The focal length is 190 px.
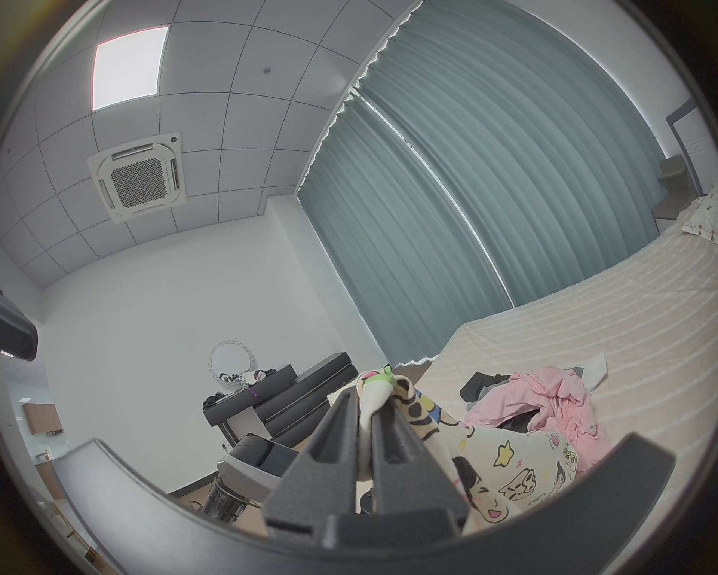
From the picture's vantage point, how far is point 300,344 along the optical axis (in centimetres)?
233.6

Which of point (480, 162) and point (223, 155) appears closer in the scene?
point (480, 162)

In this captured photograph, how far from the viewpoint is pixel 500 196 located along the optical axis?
1.07 meters

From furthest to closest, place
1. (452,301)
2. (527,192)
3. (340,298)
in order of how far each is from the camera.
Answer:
(340,298), (452,301), (527,192)

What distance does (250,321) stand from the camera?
2107mm

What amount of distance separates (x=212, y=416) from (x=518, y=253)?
9.079 feet

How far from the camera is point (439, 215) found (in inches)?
56.33

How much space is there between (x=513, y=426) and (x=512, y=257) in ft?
4.00

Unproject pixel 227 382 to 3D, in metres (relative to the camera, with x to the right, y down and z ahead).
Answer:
(-1.370, 0.986, 1.662)

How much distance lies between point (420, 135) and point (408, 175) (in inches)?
13.65

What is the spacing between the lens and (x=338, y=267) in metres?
2.56

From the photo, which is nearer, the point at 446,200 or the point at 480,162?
the point at 480,162

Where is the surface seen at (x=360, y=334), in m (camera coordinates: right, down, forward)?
(0.022, 0.598, 2.456)

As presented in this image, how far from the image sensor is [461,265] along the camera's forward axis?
1441 millimetres

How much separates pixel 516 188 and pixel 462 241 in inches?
21.84

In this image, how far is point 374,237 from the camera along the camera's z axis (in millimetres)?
1988

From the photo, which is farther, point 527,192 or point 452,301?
point 452,301

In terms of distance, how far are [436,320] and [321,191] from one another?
6.812 ft

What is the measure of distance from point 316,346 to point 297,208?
2.00m

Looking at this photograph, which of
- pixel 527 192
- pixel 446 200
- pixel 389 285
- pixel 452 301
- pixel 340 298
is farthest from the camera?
pixel 340 298

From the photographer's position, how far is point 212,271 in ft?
6.74

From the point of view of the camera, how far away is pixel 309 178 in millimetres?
2427

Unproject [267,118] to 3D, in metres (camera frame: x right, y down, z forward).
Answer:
(-0.900, -1.666, 1.412)
